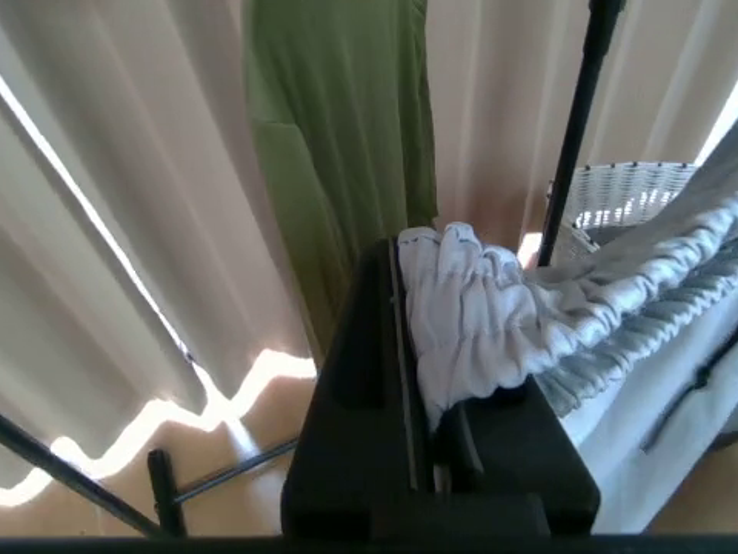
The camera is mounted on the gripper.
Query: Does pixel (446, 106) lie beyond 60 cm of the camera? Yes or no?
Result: yes
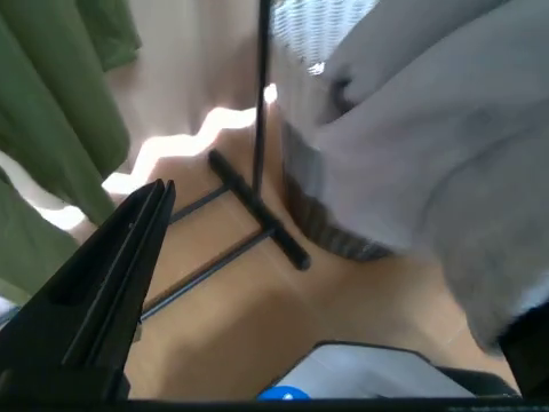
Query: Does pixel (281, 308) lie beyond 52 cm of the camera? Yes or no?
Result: yes
